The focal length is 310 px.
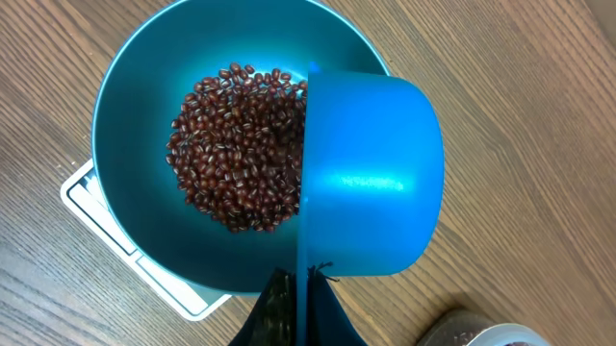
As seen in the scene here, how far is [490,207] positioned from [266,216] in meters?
0.230

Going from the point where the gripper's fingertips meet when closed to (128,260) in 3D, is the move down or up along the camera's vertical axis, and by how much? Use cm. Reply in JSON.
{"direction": "down", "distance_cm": 3.6}

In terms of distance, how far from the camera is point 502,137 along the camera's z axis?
30.6 centimetres

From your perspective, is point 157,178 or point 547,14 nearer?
point 157,178

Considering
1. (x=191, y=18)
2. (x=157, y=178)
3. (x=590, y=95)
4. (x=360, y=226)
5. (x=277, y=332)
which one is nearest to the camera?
(x=277, y=332)

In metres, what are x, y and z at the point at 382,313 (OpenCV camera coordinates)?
(0.075, 0.138, 0.300)

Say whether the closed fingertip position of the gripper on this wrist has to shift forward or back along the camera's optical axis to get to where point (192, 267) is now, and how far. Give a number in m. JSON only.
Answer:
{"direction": "forward", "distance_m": 0.084}

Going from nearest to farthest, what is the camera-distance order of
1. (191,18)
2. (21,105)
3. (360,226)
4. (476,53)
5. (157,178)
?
(360,226) → (191,18) → (157,178) → (21,105) → (476,53)

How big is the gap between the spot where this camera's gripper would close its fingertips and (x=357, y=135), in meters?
0.050

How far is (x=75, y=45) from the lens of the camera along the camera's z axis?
9.39 inches

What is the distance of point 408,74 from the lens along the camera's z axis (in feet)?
0.934

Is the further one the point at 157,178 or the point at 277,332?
the point at 157,178

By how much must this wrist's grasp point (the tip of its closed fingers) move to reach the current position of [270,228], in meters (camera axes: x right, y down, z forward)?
(-0.024, 0.006, 0.130)

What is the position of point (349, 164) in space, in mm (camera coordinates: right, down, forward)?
(14, -2, 100)

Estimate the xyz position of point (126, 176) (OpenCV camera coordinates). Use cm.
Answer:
(-10.2, 0.3, 17.7)

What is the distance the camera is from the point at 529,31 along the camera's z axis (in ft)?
0.990

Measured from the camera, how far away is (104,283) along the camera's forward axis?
25.7 cm

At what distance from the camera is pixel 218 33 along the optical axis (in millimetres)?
191

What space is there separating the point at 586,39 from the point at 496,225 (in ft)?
0.686

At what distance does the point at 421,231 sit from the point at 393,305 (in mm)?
231

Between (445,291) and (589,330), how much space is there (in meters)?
0.186

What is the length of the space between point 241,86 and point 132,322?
0.219 metres

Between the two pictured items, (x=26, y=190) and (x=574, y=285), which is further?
(x=574, y=285)

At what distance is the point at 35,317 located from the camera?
9.87 inches

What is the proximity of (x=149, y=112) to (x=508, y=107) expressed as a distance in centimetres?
31.8

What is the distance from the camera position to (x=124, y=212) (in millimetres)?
166

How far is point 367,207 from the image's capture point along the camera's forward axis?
0.330 ft
